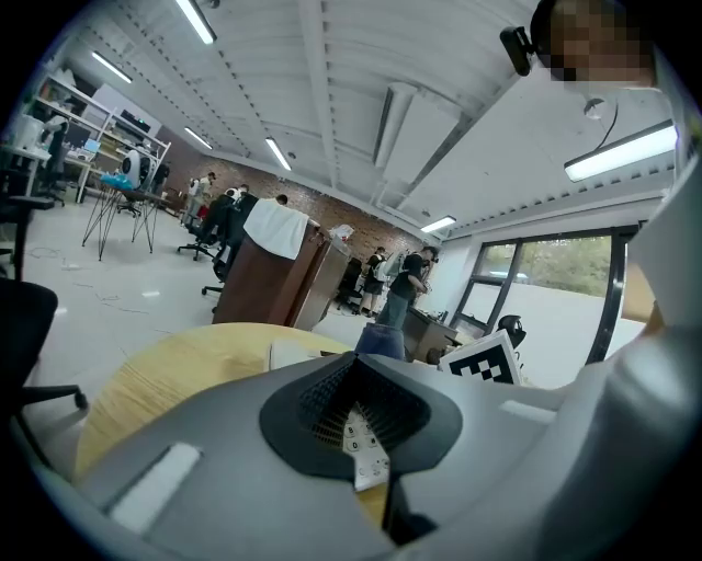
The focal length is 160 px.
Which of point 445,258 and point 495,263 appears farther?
point 445,258

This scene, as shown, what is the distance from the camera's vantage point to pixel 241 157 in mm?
3820

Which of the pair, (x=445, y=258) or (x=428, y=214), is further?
(x=445, y=258)

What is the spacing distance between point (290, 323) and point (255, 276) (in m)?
0.415

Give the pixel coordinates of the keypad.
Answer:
(361, 445)

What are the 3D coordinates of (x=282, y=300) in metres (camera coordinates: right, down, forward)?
(-0.386, 0.137, 0.861)

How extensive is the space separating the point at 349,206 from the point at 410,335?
3533 mm

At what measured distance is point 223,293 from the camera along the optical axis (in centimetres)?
84.5

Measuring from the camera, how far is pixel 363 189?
3911mm

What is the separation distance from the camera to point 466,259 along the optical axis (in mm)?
3155

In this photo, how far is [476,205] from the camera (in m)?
2.476

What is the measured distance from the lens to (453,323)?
317.7 cm

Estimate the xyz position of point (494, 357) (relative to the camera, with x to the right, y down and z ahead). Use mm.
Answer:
(122, 71, 108)

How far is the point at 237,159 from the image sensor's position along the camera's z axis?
382.3 cm

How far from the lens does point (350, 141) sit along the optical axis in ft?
7.925

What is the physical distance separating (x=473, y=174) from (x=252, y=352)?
3.009 meters

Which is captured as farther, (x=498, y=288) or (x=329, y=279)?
(x=498, y=288)

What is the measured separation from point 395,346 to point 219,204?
288.6 centimetres
